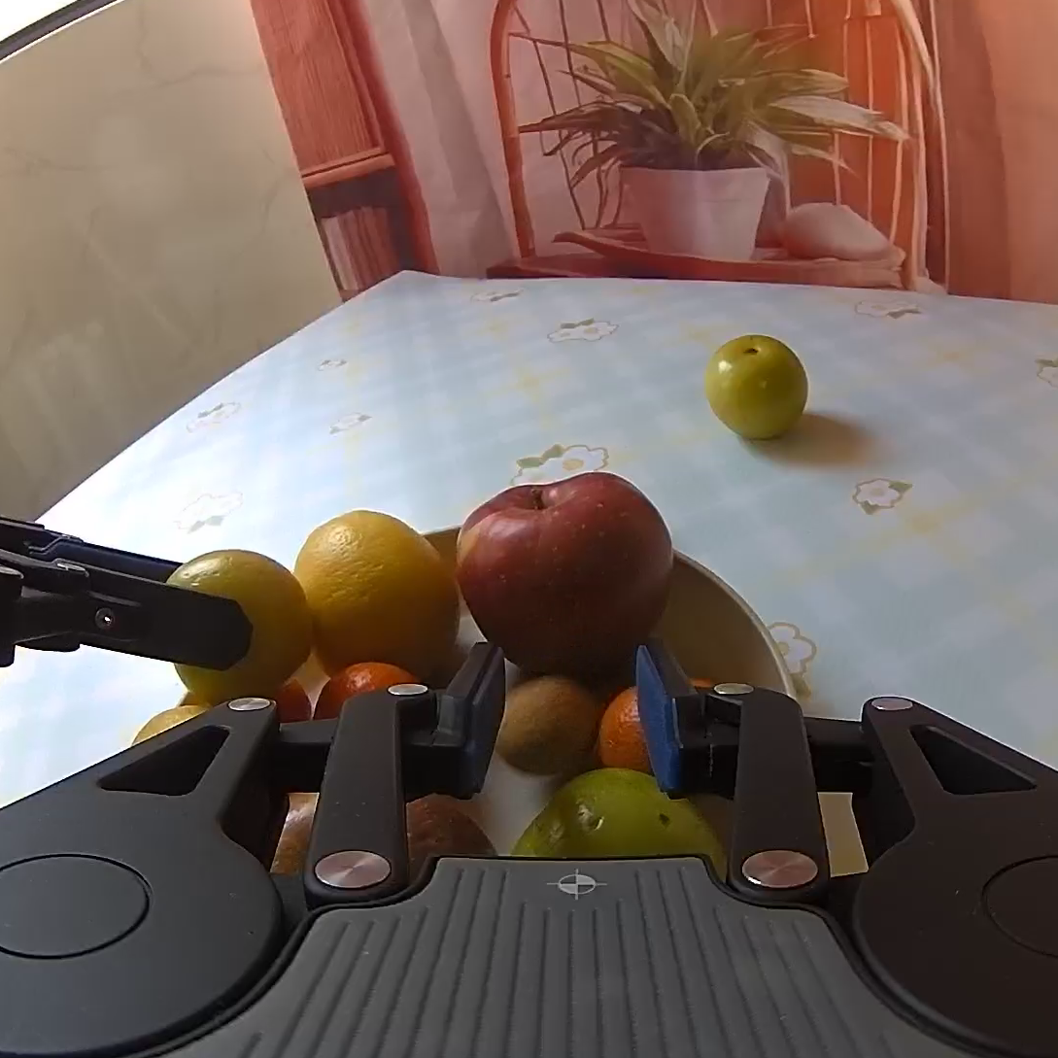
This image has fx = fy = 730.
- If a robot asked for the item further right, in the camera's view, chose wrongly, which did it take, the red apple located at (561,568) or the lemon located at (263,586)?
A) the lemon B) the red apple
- A) the lemon
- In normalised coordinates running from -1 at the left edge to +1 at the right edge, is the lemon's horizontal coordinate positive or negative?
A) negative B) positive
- A) negative
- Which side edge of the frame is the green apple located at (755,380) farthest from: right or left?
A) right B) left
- B) left
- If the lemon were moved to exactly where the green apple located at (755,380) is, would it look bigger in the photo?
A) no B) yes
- A) no
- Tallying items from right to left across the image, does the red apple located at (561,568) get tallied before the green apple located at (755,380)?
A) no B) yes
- A) no
